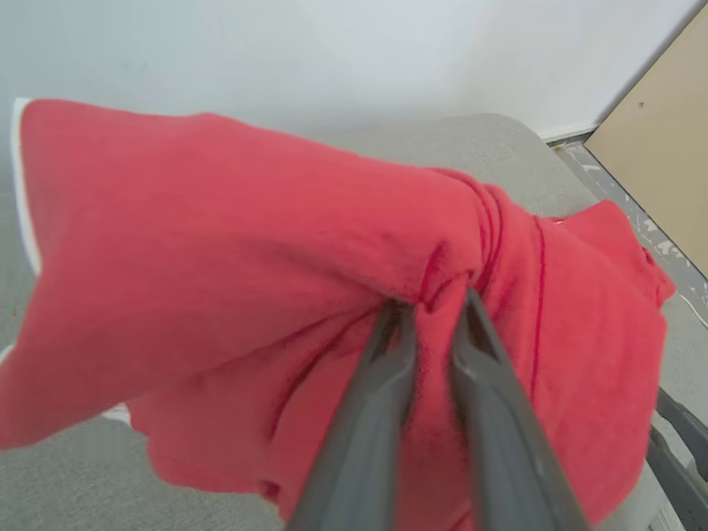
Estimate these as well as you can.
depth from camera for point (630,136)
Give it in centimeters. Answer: 117.9cm
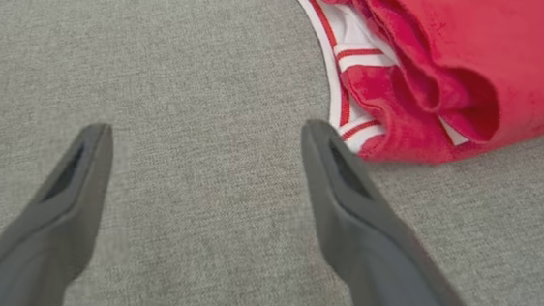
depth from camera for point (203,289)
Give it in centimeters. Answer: 15.5cm
